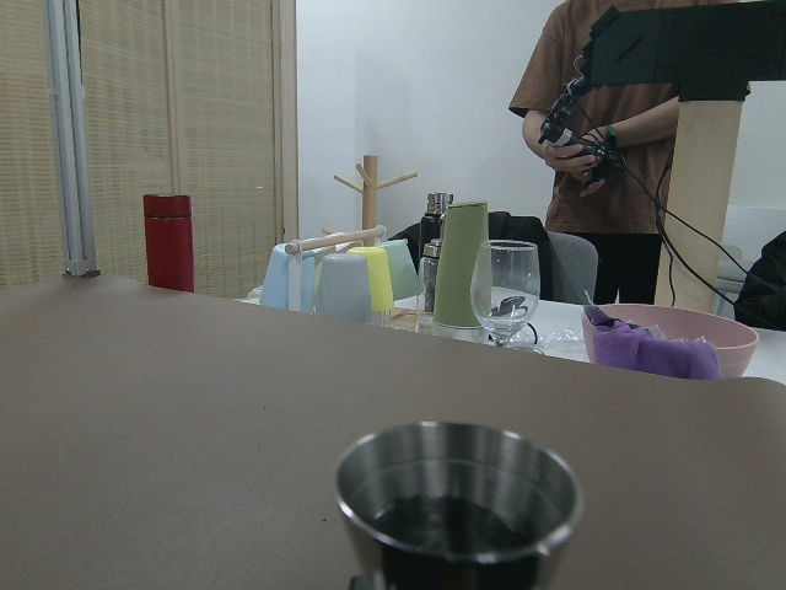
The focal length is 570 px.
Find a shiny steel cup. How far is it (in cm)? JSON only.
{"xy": [457, 507], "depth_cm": 23.4}
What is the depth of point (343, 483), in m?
0.22
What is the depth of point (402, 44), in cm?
251.8
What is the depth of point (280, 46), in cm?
186.5
